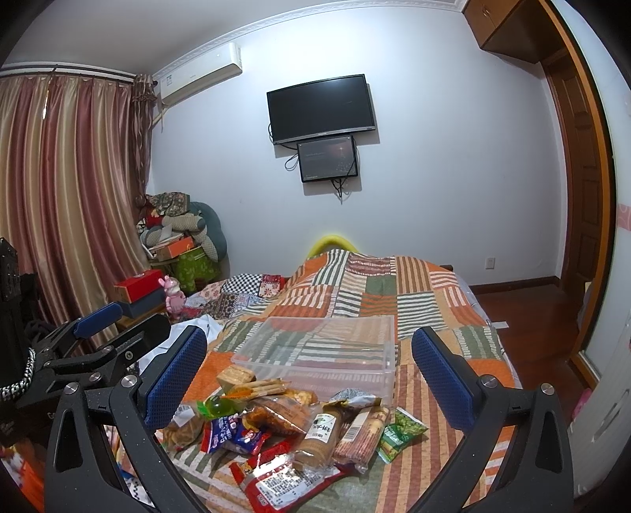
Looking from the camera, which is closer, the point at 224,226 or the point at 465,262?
the point at 465,262

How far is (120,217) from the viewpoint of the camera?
1.496m

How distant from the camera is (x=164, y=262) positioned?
160.8cm

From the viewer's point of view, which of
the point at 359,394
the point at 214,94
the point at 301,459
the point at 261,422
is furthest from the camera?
the point at 214,94

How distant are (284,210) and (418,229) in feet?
3.278

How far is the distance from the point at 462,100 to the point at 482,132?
0.280m

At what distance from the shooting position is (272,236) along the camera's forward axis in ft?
6.193

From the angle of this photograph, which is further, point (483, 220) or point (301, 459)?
point (483, 220)

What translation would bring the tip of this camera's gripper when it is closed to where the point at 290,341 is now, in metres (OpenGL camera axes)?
(-0.042, -0.141, -0.397)

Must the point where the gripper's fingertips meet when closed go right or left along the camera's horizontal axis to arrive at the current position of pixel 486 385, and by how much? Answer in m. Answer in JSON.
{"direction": "right", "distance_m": 0.060}

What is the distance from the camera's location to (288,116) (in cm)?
150.0

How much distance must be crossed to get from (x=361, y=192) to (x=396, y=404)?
152.3cm

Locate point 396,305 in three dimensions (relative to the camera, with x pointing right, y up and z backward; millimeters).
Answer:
(269, -134, -708)

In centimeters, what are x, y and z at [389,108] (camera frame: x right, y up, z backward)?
(56.1, 106.8, -138.7)

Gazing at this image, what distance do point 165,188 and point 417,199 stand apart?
219.2 cm

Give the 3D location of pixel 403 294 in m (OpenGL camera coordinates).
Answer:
(0.313, -0.106, -0.757)

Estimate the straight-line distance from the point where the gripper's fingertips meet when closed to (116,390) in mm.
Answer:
100

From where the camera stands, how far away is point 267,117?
159.9 centimetres

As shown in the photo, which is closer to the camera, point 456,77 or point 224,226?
point 456,77

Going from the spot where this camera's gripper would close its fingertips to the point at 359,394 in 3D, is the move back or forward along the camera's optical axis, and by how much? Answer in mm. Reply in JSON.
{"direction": "forward", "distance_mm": 152}

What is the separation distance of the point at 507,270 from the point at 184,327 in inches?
88.80

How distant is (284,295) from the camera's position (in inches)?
33.98

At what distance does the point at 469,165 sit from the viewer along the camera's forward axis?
1366mm

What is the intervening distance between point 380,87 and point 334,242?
122.0cm

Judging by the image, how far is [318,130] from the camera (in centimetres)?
149.2

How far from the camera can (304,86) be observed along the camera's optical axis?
55.20 inches

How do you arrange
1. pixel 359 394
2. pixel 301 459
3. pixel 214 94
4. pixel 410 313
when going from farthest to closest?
1. pixel 214 94
2. pixel 410 313
3. pixel 359 394
4. pixel 301 459
